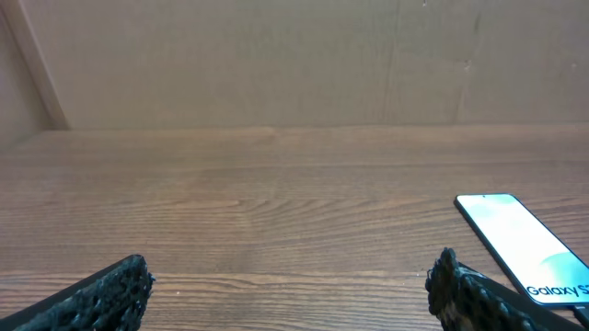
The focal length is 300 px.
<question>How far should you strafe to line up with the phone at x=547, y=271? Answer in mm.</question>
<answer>Something like 238 millimeters right.</answer>
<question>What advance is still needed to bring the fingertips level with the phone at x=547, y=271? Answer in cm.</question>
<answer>I'd say 13.7 centimeters.</answer>
